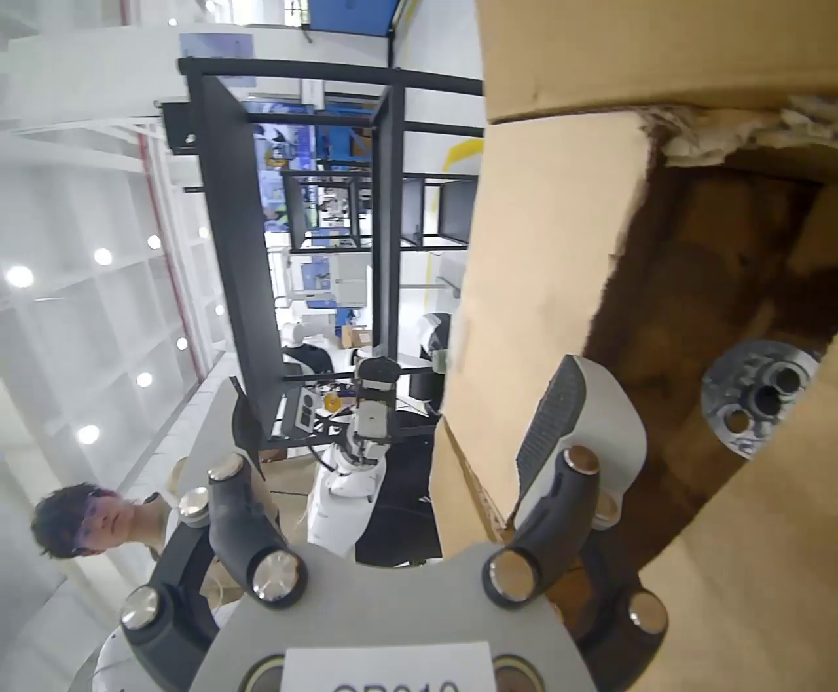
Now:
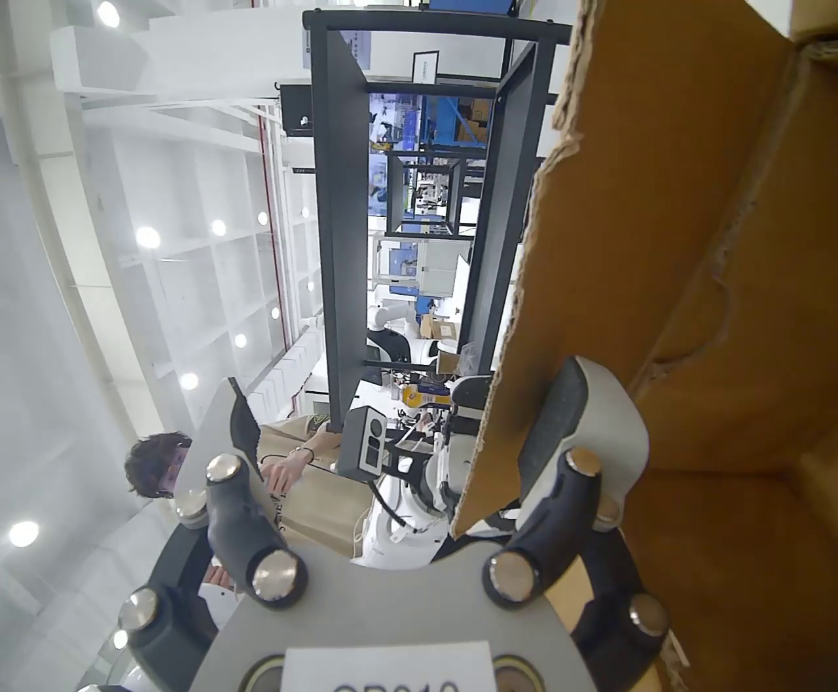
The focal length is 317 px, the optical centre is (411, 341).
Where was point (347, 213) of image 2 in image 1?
[244, 236]
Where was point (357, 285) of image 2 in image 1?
[264, 304]
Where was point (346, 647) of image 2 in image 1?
on the gripper
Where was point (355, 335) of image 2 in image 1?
[270, 354]
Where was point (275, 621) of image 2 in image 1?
on the gripper
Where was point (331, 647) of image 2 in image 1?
on the gripper
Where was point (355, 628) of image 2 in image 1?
on the gripper
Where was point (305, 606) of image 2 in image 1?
on the gripper
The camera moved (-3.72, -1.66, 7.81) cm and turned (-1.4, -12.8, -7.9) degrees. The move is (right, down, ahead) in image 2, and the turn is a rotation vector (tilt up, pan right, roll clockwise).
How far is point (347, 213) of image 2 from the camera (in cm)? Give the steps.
Match in image 1: (244, 236)
Lens distortion: small
Corrected for the turn = (244, 236) rotated by (1.4, 12.8, 7.9) degrees = (340, 220)
Shift in x = 340 - 347 = -7 px, too small to triangulate
Depth ≈ 61.4 cm
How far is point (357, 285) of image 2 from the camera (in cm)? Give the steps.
Match in image 1: (264, 304)
Lens distortion: small
Corrected for the turn = (264, 304) rotated by (1.4, 12.8, 7.9) degrees = (349, 285)
Shift in x = 349 - 357 = -8 px, too small to triangulate
Depth ≈ 73.9 cm
